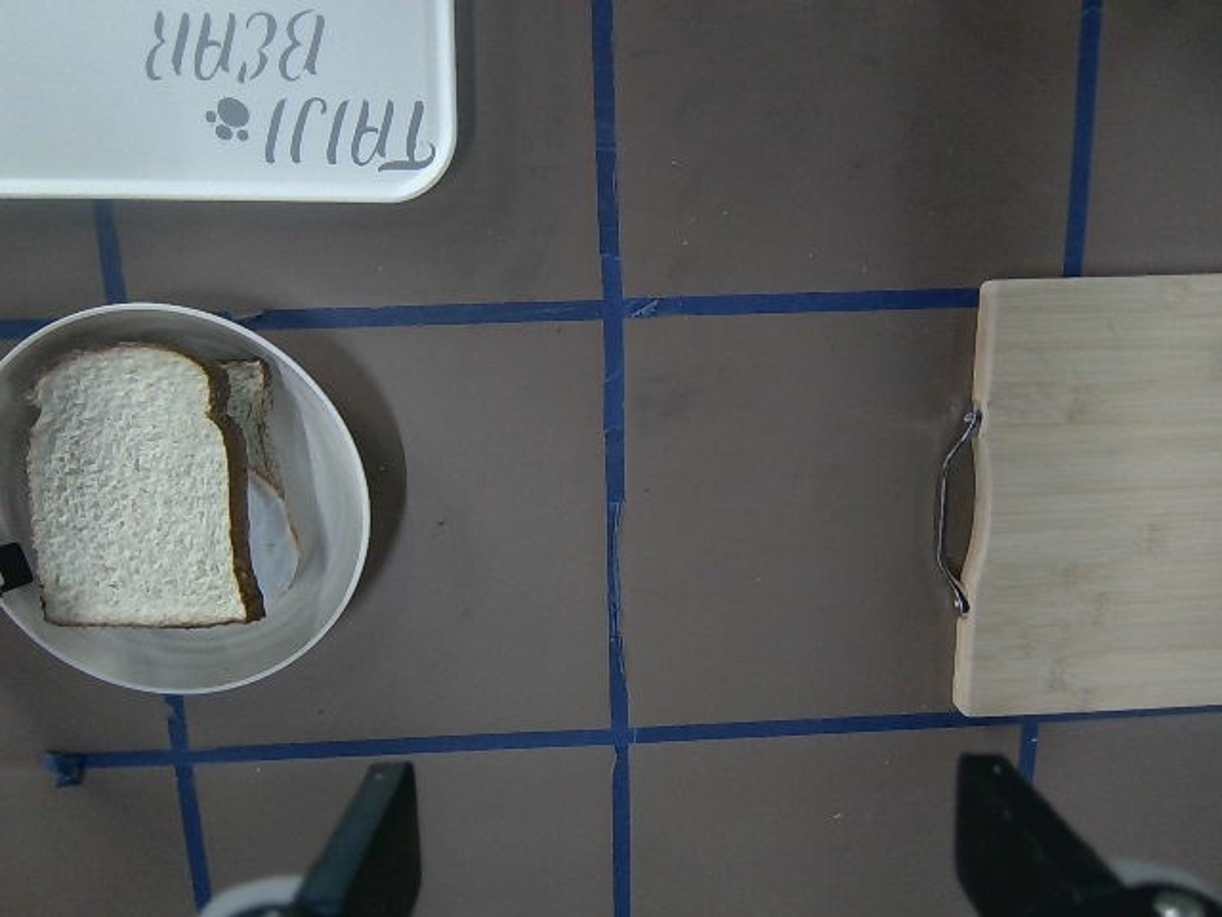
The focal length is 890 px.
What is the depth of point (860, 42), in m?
0.425
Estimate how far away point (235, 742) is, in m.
0.492
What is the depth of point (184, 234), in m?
0.433
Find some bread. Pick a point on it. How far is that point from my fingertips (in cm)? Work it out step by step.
Where the fingertips would meet: at (680, 778), depth ~ 16.0 cm
Bread: at (138, 453), depth ~ 42.2 cm
Ahead = object depth - fingertip depth = 42.2 - 16.0 = 26.2 cm
Right of the fingertips ~ -23.8 cm
Down from the fingertips ~ -6.0 cm
Distance = sqrt(ahead**2 + right**2 + down**2) = sqrt(26.2**2 + (-23.8)**2 + (-6.0)**2) = 35.9 cm
